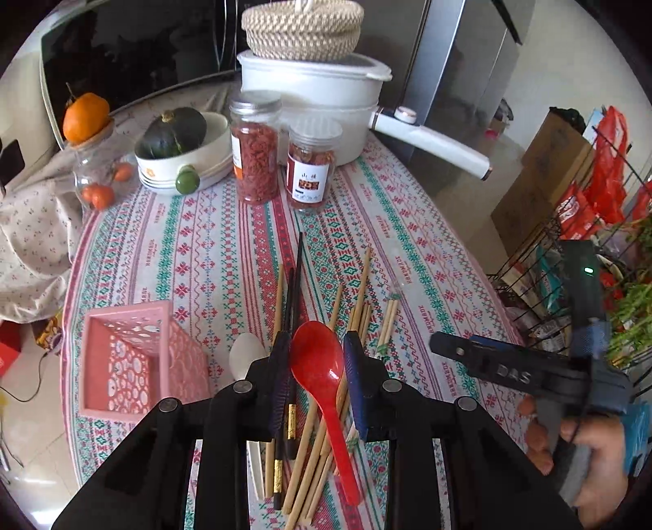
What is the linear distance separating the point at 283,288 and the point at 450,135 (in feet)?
2.22

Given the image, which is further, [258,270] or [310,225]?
[310,225]

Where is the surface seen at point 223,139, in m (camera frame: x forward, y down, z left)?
(0.289, -0.186, 0.131)

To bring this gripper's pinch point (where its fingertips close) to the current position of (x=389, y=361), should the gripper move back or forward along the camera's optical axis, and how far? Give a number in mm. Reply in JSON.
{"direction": "forward", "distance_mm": 102}

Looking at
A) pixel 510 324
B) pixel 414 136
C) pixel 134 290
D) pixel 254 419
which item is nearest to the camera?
pixel 254 419

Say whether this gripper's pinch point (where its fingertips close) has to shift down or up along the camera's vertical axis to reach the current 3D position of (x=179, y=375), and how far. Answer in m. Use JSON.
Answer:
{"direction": "down", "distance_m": 0.030}

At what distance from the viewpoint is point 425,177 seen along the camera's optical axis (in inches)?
26.40

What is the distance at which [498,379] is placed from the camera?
0.385 feet

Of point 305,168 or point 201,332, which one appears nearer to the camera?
point 201,332

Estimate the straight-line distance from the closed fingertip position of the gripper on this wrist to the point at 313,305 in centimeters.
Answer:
12.8

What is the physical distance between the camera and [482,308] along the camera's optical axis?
27.5 cm

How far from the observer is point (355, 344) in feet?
0.35

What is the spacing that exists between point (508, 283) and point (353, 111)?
1.314ft

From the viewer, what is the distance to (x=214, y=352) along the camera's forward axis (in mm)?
217

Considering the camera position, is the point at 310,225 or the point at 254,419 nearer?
the point at 254,419

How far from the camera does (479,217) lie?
3.064 feet

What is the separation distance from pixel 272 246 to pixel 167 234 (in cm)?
14.3

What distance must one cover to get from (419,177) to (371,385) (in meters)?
0.69

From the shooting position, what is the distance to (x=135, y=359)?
0.17 m

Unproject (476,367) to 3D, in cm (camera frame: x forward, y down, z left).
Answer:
(13.2, 6.0, -10.3)

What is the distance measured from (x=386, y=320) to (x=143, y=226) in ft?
1.10

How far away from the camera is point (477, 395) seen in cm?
21.2

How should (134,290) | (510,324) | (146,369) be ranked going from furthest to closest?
(510,324)
(134,290)
(146,369)

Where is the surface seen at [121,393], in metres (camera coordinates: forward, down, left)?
(0.132, 0.092, 0.153)

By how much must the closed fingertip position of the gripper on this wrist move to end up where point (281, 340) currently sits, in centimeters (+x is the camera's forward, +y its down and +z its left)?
(-2.1, -0.5, 1.6)

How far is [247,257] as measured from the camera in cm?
28.0

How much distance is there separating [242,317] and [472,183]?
4.393ft
